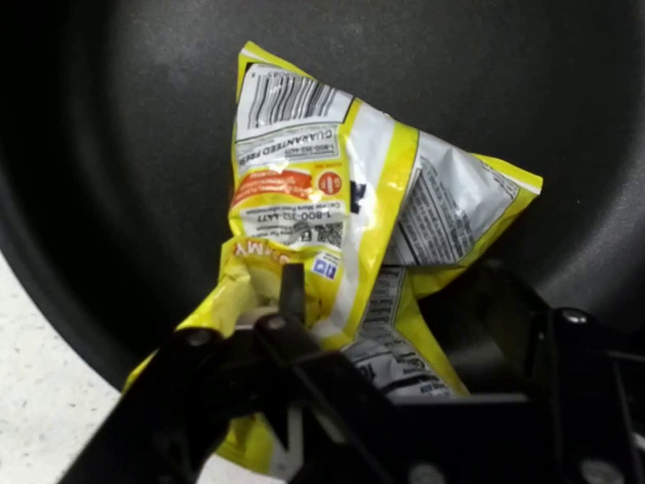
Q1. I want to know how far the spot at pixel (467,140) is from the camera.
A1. 20.7 cm

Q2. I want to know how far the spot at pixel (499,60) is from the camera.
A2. 20.3 cm

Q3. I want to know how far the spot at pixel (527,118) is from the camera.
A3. 20.6 cm

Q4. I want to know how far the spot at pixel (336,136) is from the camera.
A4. 15.8 cm

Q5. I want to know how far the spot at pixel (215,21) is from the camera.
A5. 19.5 cm

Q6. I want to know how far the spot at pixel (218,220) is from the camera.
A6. 20.5 cm

